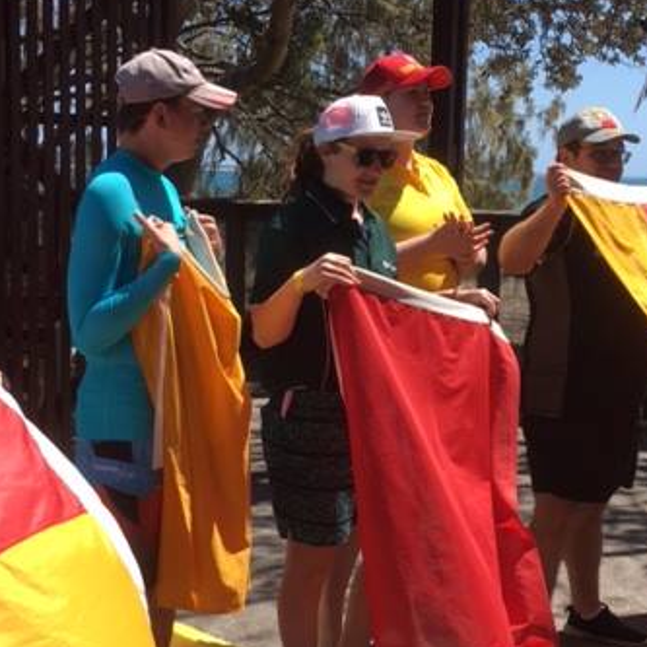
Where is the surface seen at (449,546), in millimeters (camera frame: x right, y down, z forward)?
(320, 567, 3444)

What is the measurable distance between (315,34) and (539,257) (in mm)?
13165

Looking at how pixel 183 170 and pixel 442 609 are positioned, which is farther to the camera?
pixel 183 170

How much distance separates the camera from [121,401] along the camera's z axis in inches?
131

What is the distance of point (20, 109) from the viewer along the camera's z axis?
251 inches

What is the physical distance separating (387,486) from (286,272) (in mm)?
609

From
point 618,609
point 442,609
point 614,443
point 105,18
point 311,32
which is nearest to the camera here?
point 442,609

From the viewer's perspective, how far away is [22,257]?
645 cm

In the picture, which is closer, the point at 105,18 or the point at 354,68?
the point at 105,18

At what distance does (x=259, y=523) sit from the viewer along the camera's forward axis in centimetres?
648

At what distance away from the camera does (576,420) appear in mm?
4282

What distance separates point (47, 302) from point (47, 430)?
62 centimetres

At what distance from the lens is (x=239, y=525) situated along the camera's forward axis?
343 cm

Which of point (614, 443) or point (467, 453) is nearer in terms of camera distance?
point (467, 453)

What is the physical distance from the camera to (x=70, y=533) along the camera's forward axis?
281 cm

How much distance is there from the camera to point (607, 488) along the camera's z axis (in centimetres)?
432

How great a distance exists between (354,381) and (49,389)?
3506 millimetres

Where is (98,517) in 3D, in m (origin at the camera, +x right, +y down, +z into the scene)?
(-0.48, 0.41, 2.89)

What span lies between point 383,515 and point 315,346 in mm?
474

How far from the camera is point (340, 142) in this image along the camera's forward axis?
3.49 metres

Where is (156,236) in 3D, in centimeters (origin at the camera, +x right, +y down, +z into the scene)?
(-39, -20, 320)

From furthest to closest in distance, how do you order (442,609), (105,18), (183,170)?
(183,170)
(105,18)
(442,609)

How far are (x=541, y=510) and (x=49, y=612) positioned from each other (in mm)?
2138
